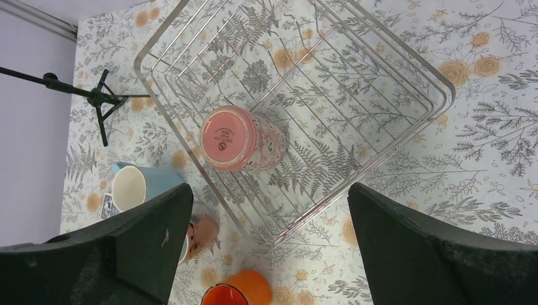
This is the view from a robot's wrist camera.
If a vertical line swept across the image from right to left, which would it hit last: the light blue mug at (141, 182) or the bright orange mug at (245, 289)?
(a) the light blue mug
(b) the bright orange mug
(a) the light blue mug
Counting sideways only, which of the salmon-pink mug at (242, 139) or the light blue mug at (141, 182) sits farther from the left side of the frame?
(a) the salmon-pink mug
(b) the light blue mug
(a) the salmon-pink mug
